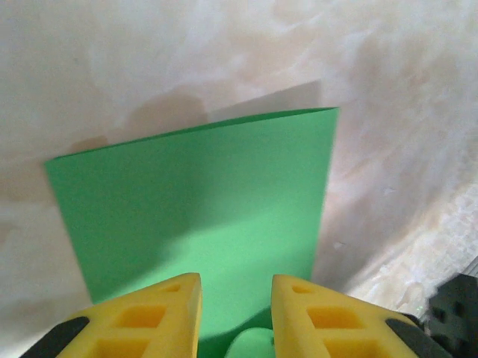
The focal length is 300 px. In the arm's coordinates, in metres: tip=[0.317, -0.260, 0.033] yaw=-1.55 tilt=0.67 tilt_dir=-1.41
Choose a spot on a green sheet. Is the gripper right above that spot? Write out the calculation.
Green sheet: pixel (218, 201)
Where the gripper would land: (199, 255)
Error right in the picture ≈ 0.008 m
Error up in the picture ≈ 0.021 m
Picture right, in the arm's axes = (cos(yaw), sin(yaw)) = (cos(-1.55), sin(-1.55)) = (0.021, -1.000)
Picture up, in the arm's axes = (-sin(yaw), cos(yaw)) = (1.000, 0.021)
Move = error right × picture right + error up × picture up = 0.008 × (0.021, -1.000) + 0.021 × (1.000, 0.021) = (0.021, -0.008) m
Target = tip + move = (0.317, -0.260) + (0.021, -0.008) = (0.338, -0.268) m
Length of the move = √(0.021² + (-0.008)²) = 0.022 m
Lined up (within 0.02 m)? 0.022 ≥ 0.02, so no
